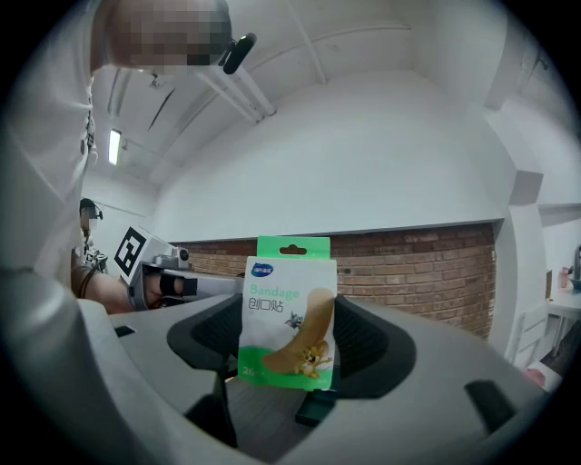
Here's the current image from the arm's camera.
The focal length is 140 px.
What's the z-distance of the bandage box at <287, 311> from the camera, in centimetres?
8.7 cm.
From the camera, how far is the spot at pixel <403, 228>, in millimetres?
610 mm.
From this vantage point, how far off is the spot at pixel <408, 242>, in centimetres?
66.7 cm.
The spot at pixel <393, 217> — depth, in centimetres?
62.3 cm.
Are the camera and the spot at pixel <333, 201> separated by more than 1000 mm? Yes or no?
No.
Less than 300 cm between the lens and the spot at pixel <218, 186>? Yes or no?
Yes.
